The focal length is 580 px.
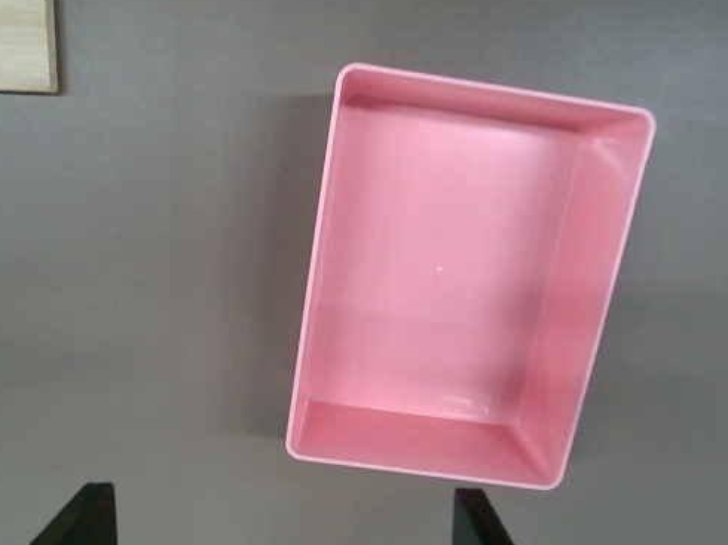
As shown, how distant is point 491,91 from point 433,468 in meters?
0.312

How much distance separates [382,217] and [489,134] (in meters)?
0.123

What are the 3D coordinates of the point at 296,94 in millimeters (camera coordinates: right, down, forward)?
(-61, -160, 519)

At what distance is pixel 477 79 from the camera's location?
527 millimetres

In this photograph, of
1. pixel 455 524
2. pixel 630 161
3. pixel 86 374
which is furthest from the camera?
pixel 86 374

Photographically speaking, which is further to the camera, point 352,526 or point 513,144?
point 352,526

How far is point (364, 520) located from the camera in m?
0.609

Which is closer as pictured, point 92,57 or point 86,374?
point 92,57

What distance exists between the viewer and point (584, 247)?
20.13 inches

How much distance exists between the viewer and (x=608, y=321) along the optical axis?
1.907ft

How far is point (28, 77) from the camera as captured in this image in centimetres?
48.8

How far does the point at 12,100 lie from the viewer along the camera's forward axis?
19.76 inches

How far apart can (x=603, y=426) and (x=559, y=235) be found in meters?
0.210

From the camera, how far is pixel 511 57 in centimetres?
52.4

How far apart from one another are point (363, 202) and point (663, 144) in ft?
0.926

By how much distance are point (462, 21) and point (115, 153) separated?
33.4 cm

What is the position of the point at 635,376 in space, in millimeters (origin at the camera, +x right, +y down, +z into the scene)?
(274, 106, 595)

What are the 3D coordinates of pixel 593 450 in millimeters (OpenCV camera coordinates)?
(239, 187, 609)

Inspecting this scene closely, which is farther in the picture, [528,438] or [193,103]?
[528,438]

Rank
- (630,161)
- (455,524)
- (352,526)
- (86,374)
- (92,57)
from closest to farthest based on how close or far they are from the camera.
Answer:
(455,524) < (630,161) < (92,57) < (86,374) < (352,526)

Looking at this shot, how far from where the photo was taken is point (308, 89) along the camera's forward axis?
1.702 feet

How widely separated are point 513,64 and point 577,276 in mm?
197

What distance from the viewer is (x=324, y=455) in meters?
0.486
